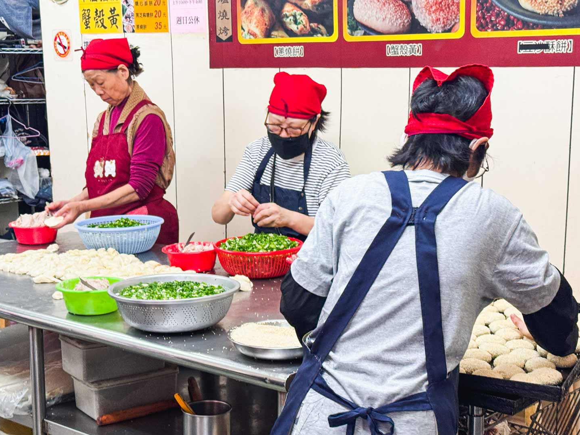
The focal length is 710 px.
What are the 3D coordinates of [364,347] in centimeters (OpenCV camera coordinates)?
(17, 30, 164)

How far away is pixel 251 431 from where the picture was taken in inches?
100

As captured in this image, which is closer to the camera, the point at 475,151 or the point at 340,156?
the point at 475,151

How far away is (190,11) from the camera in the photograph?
14.3 ft

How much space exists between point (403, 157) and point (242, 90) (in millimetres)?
2617

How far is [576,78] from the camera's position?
311 cm

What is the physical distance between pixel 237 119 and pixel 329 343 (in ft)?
9.10

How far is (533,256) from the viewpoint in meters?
1.61

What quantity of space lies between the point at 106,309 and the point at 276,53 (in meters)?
2.04

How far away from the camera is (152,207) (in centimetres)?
378

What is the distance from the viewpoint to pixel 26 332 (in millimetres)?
3670

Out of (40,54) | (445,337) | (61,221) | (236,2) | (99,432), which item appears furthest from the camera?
(40,54)

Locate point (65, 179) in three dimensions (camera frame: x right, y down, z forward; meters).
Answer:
(-1.66, -0.29, 5.25)

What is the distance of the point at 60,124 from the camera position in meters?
5.19

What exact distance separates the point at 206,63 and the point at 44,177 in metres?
2.97

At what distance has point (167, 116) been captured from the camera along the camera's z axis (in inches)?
182

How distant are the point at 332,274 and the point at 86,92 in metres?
3.76

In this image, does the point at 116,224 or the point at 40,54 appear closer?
the point at 116,224

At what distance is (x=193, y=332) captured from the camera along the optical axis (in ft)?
7.56

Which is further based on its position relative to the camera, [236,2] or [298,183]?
[236,2]

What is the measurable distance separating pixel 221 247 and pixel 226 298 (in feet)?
2.19

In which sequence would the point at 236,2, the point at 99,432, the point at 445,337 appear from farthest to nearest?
the point at 236,2 > the point at 99,432 > the point at 445,337

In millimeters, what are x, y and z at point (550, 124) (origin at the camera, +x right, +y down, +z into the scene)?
(1176, -419, 3210)
